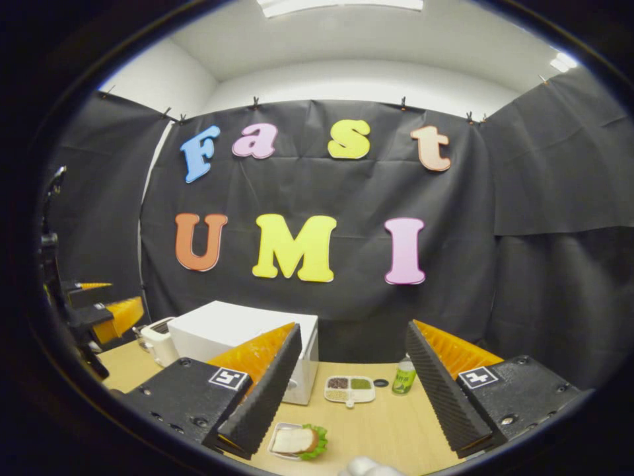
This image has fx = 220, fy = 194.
Depth to the point at (450, 196), please. Use metres.
about 0.781 m

Depth to the point at (337, 102), please. Use metres.
about 0.914 m

Depth to the point at (205, 154), please. Use metres.
about 0.921 m

Depth to the point at (413, 248), please. Use metres.
about 0.810 m

Depth to the point at (240, 334), please. Use metres.
about 0.480 m

Depth to the point at (196, 159), please. Use metres.
about 0.922 m

